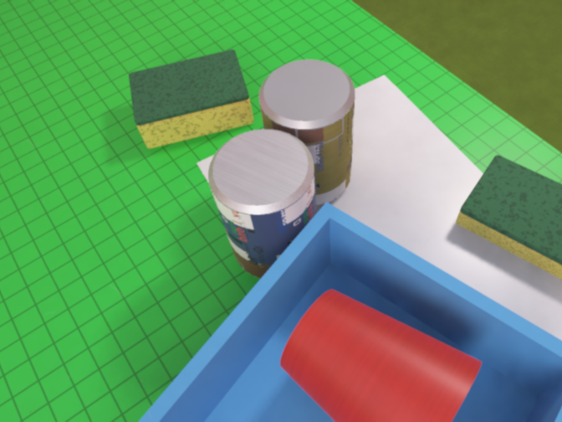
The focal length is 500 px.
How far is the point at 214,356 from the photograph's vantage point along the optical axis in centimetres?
31.6

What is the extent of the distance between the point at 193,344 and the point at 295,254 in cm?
12.0

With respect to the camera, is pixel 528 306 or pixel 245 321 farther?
pixel 528 306

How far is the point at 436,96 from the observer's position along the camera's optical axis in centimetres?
51.8

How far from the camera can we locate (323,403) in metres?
0.311

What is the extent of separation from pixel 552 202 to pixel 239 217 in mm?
261

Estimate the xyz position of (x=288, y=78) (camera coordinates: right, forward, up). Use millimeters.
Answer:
(6, 392, 103)

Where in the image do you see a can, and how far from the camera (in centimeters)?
(314, 118), 36.7 centimeters

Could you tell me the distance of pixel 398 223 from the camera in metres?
0.440

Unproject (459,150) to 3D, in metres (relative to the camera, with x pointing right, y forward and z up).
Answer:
(0.171, 0.477, 0.058)

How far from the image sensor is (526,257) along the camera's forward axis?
404 mm

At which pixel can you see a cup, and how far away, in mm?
(375,365), 291 mm

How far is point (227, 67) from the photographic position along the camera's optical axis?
50.9cm

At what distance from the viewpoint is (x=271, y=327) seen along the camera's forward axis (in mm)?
380

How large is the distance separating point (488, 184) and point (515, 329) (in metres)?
0.155

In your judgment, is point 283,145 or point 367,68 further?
point 367,68

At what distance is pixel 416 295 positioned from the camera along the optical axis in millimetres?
362

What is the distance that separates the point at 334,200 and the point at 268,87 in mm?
125

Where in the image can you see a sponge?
[190,99]

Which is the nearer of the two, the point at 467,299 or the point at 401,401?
the point at 401,401
